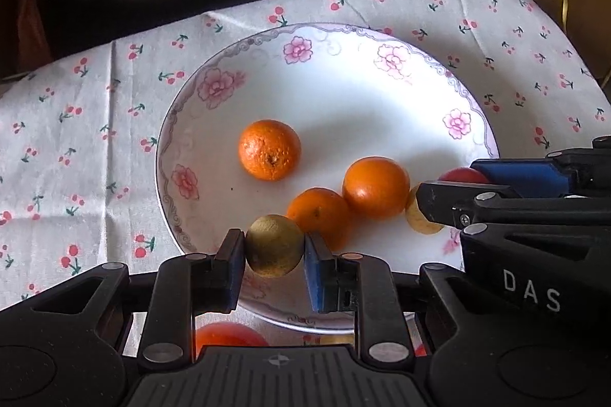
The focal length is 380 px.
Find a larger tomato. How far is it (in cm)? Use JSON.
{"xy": [228, 335], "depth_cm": 14.5}
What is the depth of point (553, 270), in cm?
6.2
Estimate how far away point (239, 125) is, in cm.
22.7
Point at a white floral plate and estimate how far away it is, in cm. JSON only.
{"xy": [422, 71], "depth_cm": 22.7}
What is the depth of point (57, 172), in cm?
22.2
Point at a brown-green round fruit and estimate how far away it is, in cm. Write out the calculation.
Position in the image: (275, 251)
Edge pixels: (274, 214), (274, 277)
Span in the image = 277 − 214 = 63 px
Real span ≈ 2.5 cm
Distance from the camera = focal length × real span ÷ span in the image = 380 × 2.5 ÷ 63 = 15.1 cm
